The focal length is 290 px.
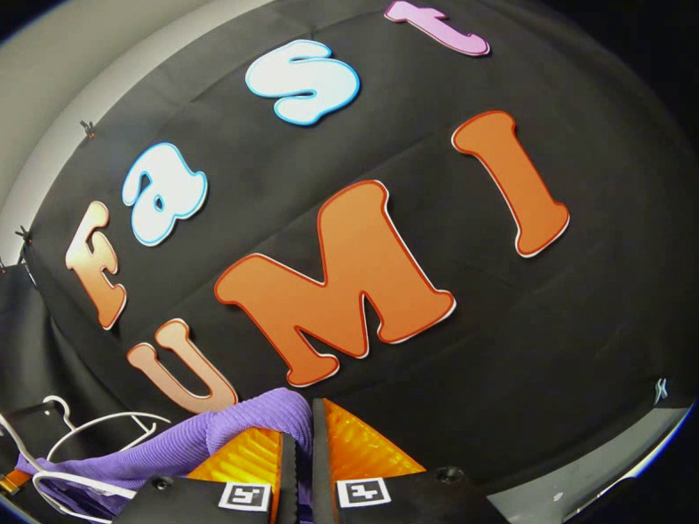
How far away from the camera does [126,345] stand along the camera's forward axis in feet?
1.842

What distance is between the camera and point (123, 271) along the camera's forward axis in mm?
536

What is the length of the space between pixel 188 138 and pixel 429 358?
0.732m

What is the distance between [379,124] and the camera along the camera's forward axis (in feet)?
1.541

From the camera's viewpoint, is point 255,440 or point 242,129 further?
point 242,129

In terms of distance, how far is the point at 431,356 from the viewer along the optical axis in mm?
517

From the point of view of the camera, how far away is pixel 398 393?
53.4cm

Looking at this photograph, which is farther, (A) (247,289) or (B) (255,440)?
(A) (247,289)

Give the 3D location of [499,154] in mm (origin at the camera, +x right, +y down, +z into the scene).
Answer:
(295, -231, 457)

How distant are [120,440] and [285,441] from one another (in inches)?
33.51

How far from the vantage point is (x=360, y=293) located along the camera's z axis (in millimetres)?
496

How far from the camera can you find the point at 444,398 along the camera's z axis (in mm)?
534

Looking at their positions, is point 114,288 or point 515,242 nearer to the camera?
point 515,242

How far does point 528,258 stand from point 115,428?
1123 mm

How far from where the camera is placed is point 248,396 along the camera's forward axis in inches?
21.63

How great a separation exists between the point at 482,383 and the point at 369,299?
34.4 cm

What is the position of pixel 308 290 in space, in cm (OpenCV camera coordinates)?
(-7.1, 5.8, 49.8)
